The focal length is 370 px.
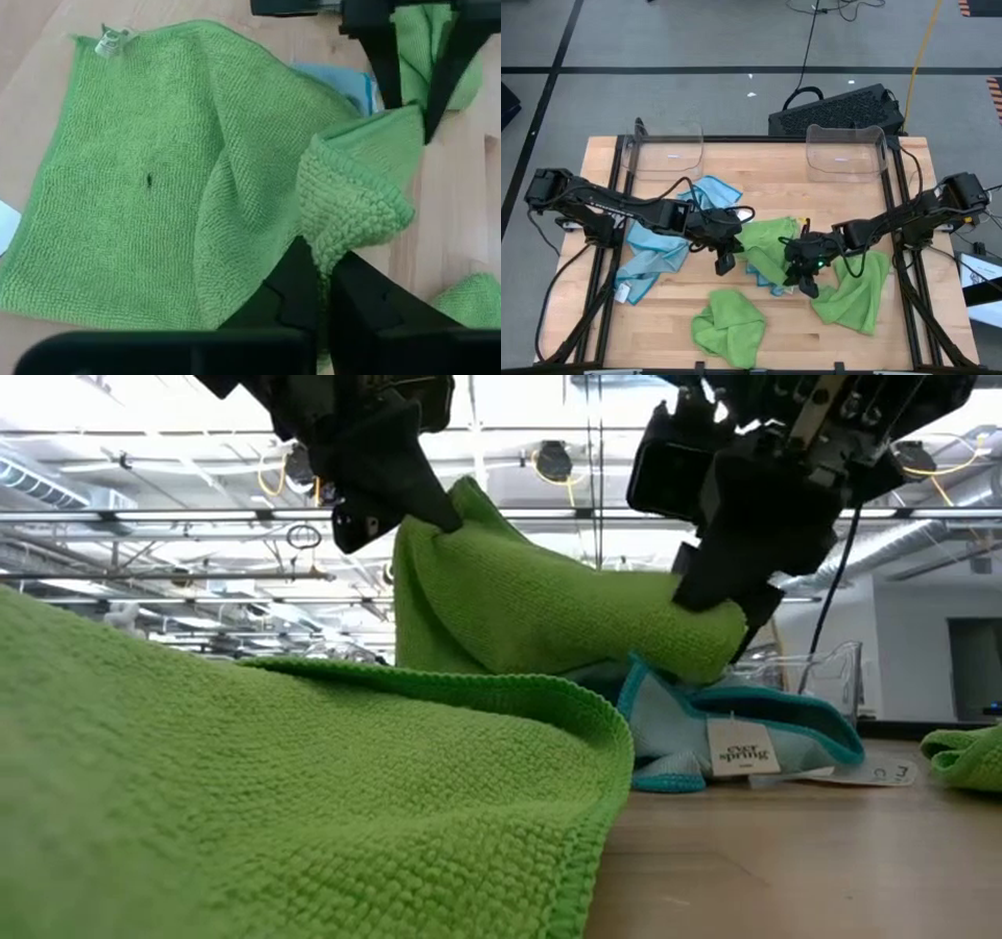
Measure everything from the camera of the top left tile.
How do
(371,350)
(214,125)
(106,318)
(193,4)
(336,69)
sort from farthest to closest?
1. (193,4)
2. (336,69)
3. (214,125)
4. (106,318)
5. (371,350)

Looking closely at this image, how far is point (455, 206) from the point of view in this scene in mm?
301

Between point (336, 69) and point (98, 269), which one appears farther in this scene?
point (336, 69)

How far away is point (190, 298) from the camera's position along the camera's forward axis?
0.212 m

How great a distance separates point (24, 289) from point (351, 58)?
300mm

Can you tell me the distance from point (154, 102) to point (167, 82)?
1.7 cm

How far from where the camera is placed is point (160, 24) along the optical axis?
29.5 cm

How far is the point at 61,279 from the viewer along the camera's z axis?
0.205 metres

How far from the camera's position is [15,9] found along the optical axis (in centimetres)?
27.0

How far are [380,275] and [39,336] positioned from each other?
0.642 ft

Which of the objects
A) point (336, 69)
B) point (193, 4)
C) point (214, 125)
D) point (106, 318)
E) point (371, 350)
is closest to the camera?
point (371, 350)

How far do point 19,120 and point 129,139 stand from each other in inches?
2.68

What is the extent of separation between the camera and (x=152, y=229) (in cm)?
22.2

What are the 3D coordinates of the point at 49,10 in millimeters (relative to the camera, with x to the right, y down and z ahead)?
(-141, -125, 276)

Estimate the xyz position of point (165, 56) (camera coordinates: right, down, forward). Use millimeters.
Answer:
(-58, -90, 264)

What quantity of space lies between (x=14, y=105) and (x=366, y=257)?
25.4 centimetres

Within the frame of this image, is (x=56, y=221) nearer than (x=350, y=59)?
Yes

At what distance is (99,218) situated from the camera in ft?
0.721

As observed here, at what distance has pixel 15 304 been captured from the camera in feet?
0.649

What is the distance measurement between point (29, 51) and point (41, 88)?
0.030 m

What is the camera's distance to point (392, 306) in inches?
2.48

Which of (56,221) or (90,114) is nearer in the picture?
(56,221)

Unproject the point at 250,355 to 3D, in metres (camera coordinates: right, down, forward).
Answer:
(0.000, 0.016, 0.035)
